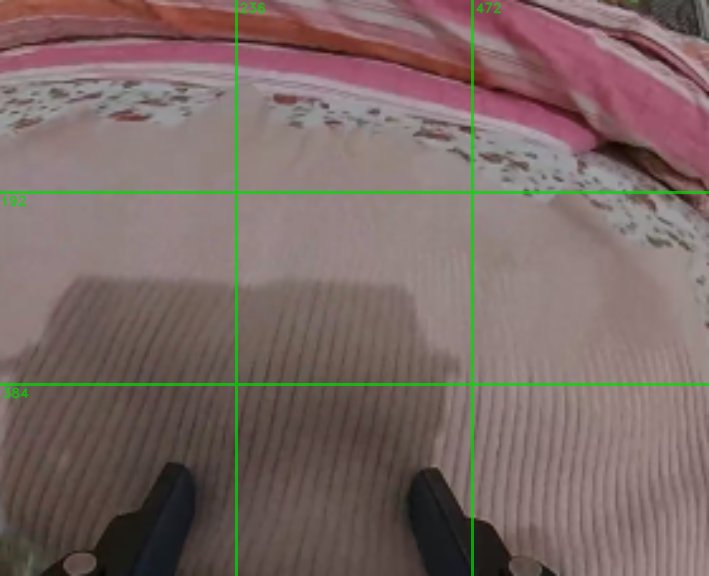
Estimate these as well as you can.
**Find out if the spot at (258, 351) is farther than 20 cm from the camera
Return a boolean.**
False

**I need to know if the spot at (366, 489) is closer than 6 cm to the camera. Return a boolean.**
False

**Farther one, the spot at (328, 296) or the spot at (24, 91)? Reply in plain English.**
The spot at (24, 91) is deeper.

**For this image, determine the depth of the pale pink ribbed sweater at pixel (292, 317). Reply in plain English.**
Close to 15.0 cm.

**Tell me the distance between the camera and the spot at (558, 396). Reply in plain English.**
13.8 cm.

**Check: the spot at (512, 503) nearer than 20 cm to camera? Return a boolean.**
True

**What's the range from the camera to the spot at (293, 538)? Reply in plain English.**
Estimated at 10.2 cm.

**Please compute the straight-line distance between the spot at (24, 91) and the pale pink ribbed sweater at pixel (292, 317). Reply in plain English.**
Just about 44.2 cm.

